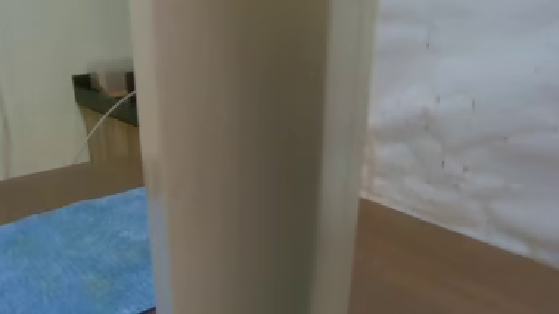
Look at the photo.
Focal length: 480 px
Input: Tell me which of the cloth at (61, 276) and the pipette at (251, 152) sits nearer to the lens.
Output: pipette
